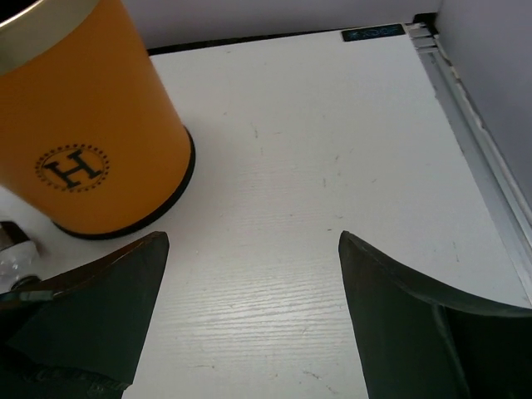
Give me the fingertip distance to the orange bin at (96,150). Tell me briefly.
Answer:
Right now, the orange bin at (96,150) is 24.4 cm from the gripper tips.
